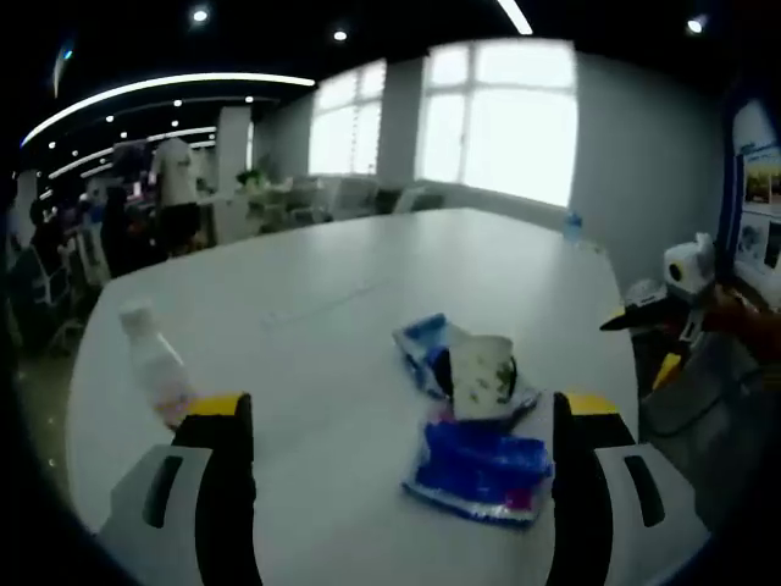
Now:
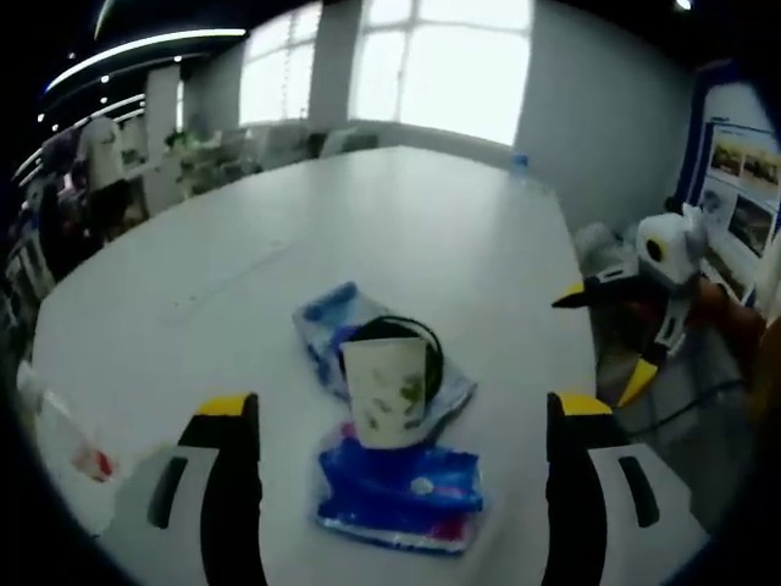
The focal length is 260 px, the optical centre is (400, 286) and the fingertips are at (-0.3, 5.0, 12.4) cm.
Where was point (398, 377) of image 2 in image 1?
[495, 363]
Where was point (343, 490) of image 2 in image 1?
[439, 458]
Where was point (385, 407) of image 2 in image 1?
[484, 384]
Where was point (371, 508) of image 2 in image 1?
[459, 476]
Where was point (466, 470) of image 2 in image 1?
[535, 452]
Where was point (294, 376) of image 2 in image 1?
[394, 379]
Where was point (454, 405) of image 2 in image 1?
[525, 404]
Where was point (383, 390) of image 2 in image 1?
[484, 371]
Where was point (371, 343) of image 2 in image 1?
[475, 338]
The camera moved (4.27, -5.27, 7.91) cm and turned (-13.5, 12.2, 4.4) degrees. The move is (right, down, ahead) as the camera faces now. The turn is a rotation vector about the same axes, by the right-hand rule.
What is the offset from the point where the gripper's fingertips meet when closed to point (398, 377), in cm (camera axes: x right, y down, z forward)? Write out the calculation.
Match in image 1: (495, 363)
Lens distortion: small
Without the rotation = (495, 363) rotated by (13.5, -12.2, -4.4) degrees = (436, 292)
Disparity in y = 292 − 377 = -85 px
Pixels from centre = 292 − 286 = 6 px
Depth = (focal length × move down − pixels from centre × move ahead) ÷ disparity = (260 × (-5.27) − 6 × 7.91) ÷ (-85) = (-1370.2 − 47.46) ÷ (-85) = -1417.66 ÷ (-85) = 16.7 cm
Right of the camera ≈ -0.2 cm
Down from the camera ≈ 6.1 cm
Offset = (right, down, depth) − fingertips = (-0.2, 6.1, 16.7) − (-0.3, 5.0, 12.4) = (0.1, 1.1, 4.3) cm
Is that point where the fingertips would close? no
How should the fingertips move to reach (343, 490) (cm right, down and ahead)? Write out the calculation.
Match in image 1: (439, 458)
Lens distortion: too large to triangulate
Depth ≈ 14.4 cm
Right of the camera ≈ -4.2 cm
Down from the camera ≈ 15.0 cm
Offset = (right, down, depth) − fingertips = (-4.2, 15.0, 14.4) − (-0.3, 5.0, 12.4) = (-3.9, 10.0, 2.0) cm
Is that point where the fingertips would close? no
